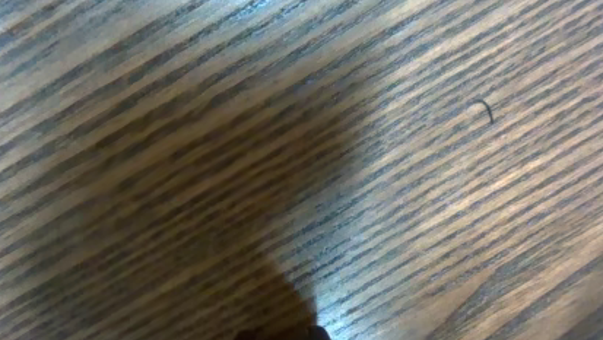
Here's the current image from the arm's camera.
Prompt: Taking depth into account, what's the distance between the point at x=502, y=260 and the point at x=305, y=269? Reply in plain English.
Response: Best guess: 4.2 centimetres.

Prompt: distance from camera to the point at x=240, y=282? Reply in plain English.
Response: Approximately 9.1 centimetres.

Prompt: Is the point at x=305, y=269 nearer than 12 centimetres to the camera or not?
Response: yes

Prompt: How far away from the viewer does the point at x=444, y=336 sit? Reply in plain English.
Response: Its depth is about 10.2 centimetres.

